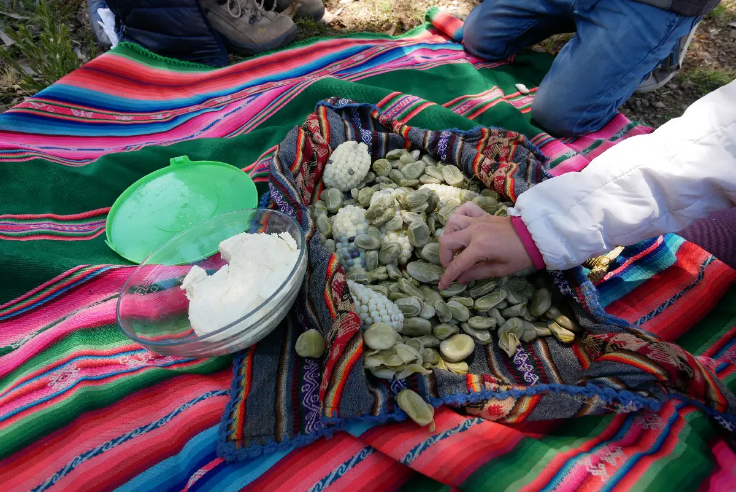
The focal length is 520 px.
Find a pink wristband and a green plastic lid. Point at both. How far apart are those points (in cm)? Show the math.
Pink wristband: pixel (527, 242), depth ≈ 50.1 cm
Green plastic lid: pixel (174, 204), depth ≈ 63.0 cm
Gap across the image ≈ 39.2 cm
Depth gap = 63.0 - 50.1 = 12.9 cm
Straight-line distance = √(gap across the image² + depth gap²) = √(39.2² + 12.9²) = 41.3 cm
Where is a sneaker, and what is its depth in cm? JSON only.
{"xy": [667, 66], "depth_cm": 90.8}
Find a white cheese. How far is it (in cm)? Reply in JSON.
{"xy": [238, 280], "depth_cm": 47.3}
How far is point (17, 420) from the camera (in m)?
0.44
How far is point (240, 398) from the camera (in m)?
0.46
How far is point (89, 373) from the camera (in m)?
0.48
